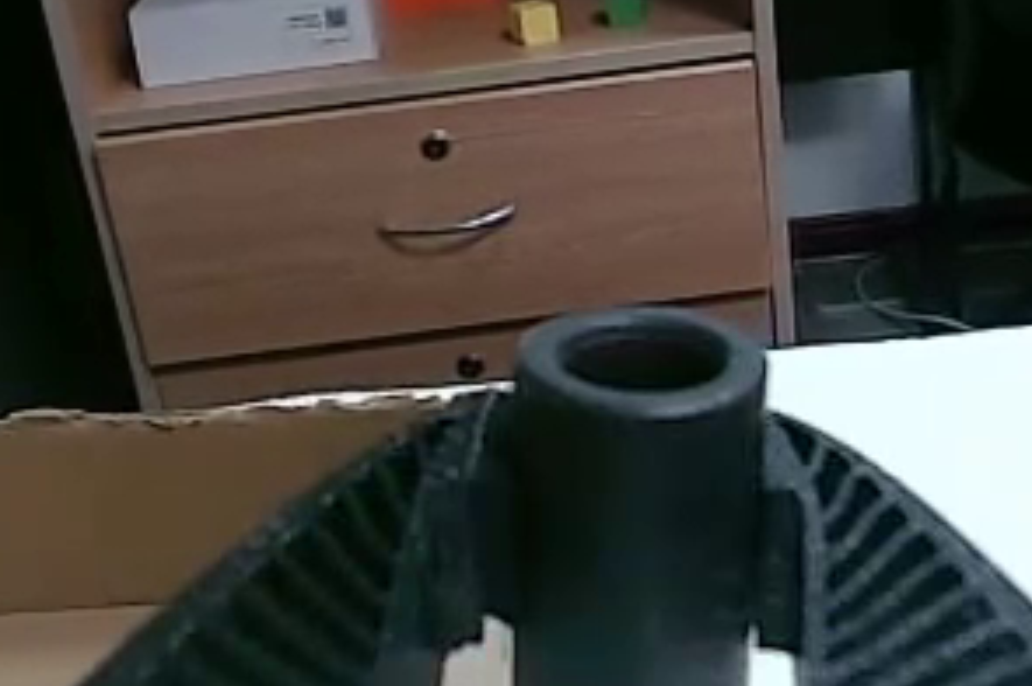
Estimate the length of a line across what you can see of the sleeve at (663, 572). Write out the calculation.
Actual size ~ 2.2 cm
Edge pixels: (484, 572), (760, 572)
Size in the image = 760 - 484 = 276 px
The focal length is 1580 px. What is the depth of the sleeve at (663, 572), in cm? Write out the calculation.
Distance = focal length * actual size / size in the image = 1580 * 2.2 / 276 = 12.6 cm
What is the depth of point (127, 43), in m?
1.031
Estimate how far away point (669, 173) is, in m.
0.999
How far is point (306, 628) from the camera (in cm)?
10.4
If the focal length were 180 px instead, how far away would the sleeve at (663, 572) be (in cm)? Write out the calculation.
Distance = focal length * actual size / size in the image = 180 * 2.2 / 276 = 1.4 cm
